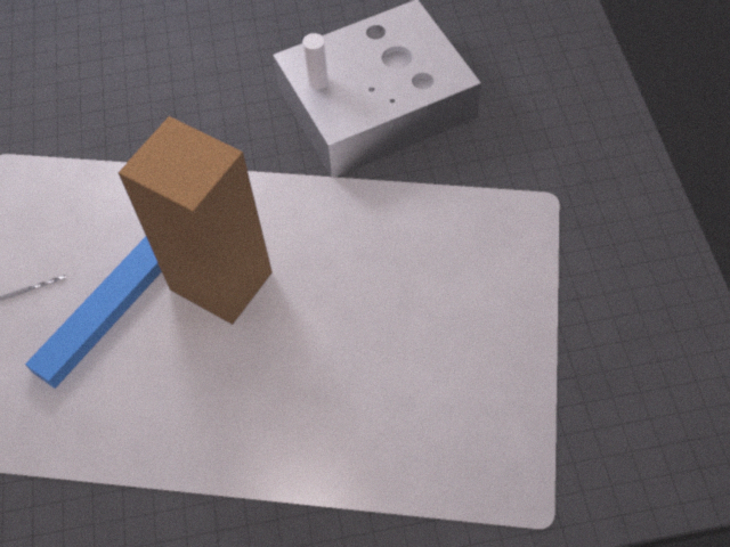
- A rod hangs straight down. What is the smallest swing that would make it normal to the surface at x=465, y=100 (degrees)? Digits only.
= 90
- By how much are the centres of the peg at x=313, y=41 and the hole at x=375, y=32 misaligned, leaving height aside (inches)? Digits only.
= 4.0
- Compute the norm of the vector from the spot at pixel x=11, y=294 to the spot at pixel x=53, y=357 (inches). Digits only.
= 4.2
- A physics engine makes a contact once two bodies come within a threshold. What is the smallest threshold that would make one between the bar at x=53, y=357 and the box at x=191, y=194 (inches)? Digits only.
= 0.8
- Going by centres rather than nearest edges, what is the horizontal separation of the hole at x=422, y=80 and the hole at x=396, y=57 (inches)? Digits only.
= 1.9
